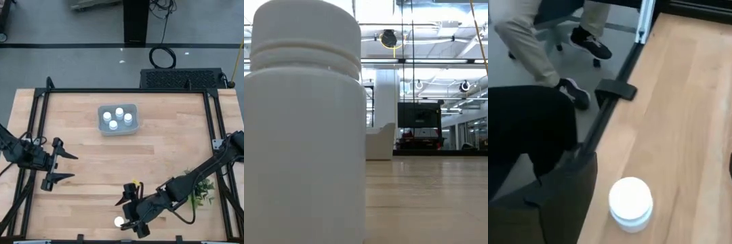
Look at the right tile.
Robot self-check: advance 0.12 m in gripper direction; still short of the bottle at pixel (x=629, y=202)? No
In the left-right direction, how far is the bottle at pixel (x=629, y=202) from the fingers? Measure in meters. Left by 0.020 m
